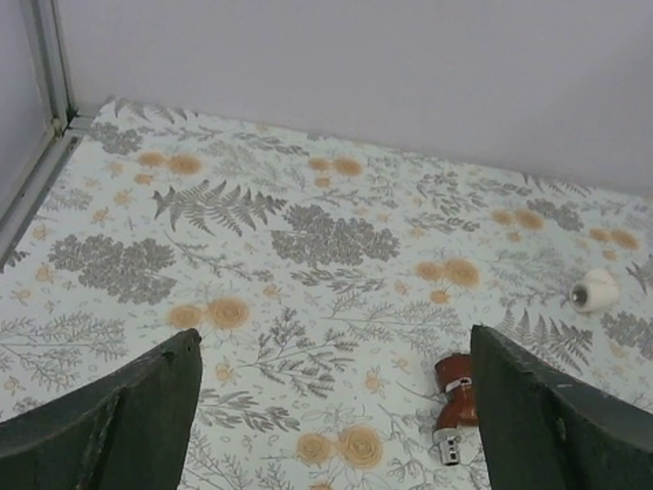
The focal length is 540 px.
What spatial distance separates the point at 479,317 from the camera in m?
0.586

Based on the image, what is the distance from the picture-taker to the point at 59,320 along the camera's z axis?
48.7cm

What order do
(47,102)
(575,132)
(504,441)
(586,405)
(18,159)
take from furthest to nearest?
(575,132)
(47,102)
(18,159)
(504,441)
(586,405)

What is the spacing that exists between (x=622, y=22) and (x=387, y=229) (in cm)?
39.4

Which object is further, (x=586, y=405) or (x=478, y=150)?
(x=478, y=150)

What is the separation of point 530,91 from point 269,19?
1.184 ft

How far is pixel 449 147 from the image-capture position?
80.4 centimetres

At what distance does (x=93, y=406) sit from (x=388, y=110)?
0.719 meters

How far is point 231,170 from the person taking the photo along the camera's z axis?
0.689 meters

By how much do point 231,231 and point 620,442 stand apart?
0.561 meters

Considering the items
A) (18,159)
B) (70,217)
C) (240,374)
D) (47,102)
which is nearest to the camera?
(240,374)

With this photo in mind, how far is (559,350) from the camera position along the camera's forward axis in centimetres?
57.2

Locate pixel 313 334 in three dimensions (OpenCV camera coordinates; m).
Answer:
(-0.013, 0.088, 0.528)

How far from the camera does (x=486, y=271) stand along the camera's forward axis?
644 mm

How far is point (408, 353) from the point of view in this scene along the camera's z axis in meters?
0.533

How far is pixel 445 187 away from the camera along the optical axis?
2.476ft

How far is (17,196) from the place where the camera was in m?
0.614

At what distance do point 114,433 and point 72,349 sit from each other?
1.393 ft

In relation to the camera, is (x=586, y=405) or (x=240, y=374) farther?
(x=240, y=374)

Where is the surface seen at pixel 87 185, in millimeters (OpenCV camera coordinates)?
(-271, -66, 620)

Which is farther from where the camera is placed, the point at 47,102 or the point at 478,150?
the point at 478,150

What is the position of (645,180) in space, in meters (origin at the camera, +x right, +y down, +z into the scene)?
(0.505, -0.102, 0.836)

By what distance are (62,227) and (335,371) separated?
322 mm
